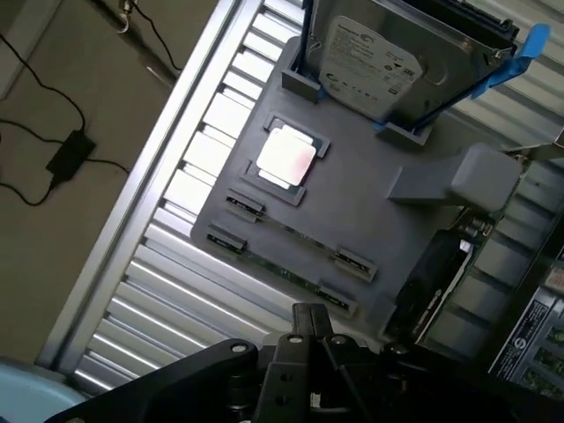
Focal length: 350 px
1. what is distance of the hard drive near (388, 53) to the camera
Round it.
About 0.20m from the camera.
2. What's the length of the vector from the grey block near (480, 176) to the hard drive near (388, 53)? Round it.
Around 0.09m, point to point.
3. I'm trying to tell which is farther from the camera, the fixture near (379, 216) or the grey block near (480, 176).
The fixture is deeper.
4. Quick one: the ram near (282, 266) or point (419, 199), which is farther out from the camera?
the ram near (282, 266)
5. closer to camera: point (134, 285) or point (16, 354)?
Closer: point (134, 285)
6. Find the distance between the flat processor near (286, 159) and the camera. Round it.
0.30m, roughly.
